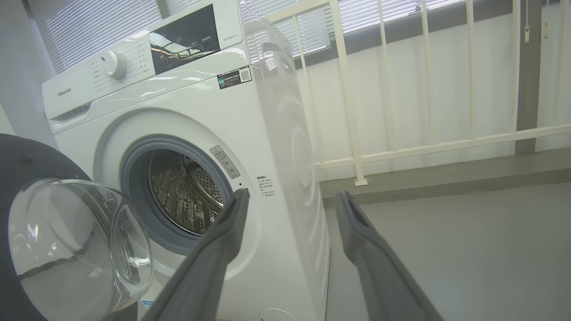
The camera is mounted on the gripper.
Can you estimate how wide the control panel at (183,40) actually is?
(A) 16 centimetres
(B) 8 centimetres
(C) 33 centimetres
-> B
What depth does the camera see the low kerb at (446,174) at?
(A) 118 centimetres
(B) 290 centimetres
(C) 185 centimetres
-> A
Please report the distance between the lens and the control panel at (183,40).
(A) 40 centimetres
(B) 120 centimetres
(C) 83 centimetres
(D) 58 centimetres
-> A
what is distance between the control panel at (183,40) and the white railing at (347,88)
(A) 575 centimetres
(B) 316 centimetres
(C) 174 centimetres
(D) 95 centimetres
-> D
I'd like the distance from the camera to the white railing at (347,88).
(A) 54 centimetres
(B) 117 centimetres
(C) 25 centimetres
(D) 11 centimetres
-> B
